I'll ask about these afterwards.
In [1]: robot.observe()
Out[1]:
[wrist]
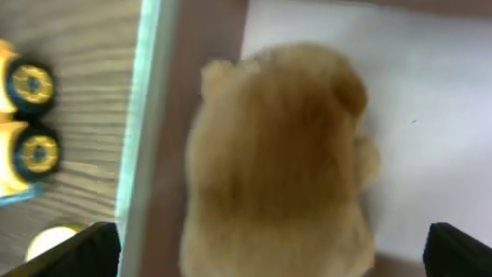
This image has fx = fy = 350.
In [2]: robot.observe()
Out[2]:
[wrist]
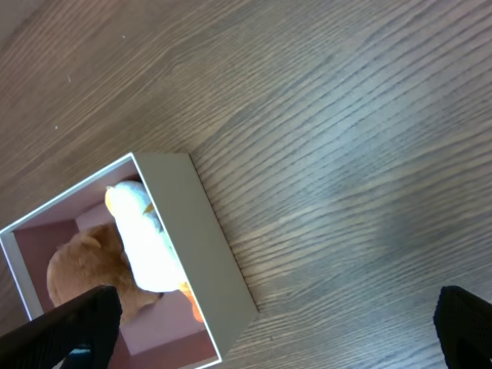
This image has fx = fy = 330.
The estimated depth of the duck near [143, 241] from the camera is 32.7 cm.
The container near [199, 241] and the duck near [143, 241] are 5.4 cm apart.
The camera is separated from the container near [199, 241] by 32.2 cm.
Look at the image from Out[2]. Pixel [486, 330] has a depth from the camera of 6.7 cm.
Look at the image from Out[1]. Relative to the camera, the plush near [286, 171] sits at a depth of 12.2 cm.
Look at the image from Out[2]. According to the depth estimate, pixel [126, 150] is 41.0 cm from the camera.
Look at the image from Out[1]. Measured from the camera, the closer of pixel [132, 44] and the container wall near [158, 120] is the container wall near [158, 120].
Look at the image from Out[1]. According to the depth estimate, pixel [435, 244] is 8.8 cm from the camera.
